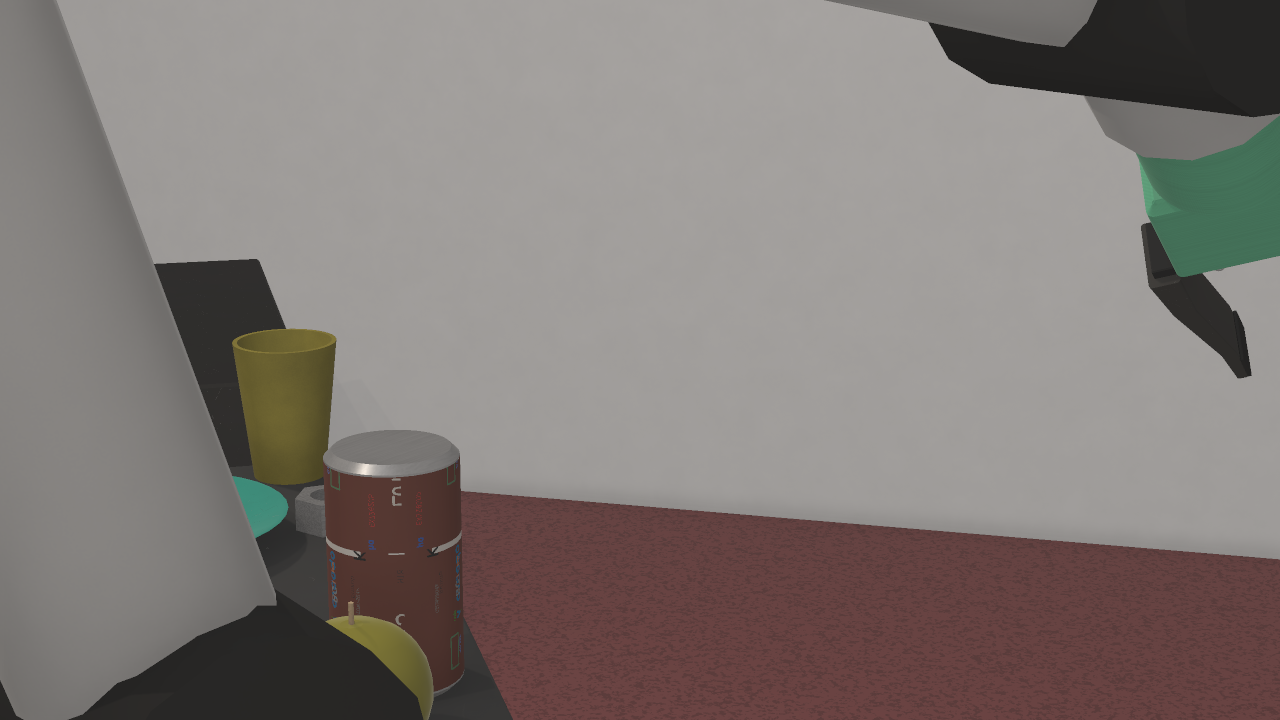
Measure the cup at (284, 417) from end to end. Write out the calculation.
True span ≈ 10.7 cm
Edge pixels: (284, 329), (284, 484)
Span in the image = 484 − 329 = 155 px
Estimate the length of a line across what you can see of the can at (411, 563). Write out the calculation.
True span ≈ 6.4 cm
Edge pixels: (327, 565), (461, 562)
Span in the image = √((461 − 327)² + (565 − 562)²) = 134 px
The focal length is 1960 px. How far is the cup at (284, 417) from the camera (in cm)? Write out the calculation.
Distance = focal length × true span ÷ span in the image = 1960 × 10.7 ÷ 155 = 135.3 cm
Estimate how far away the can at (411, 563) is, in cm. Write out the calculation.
Distance = focal length × true span ÷ span in the image = 1960 × 6.4 ÷ 134 = 93.6 cm
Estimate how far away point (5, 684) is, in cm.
51.8
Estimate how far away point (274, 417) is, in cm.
126.9
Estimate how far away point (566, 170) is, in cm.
365.8
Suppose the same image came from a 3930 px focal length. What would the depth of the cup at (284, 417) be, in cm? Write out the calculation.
Distance = focal length × true span ÷ span in the image = 3930 × 10.7 ÷ 155 = 271.3 cm
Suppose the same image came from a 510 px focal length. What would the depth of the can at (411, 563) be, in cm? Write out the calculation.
Distance = focal length × true span ÷ span in the image = 510 × 6.4 ÷ 134 = 24.4 cm
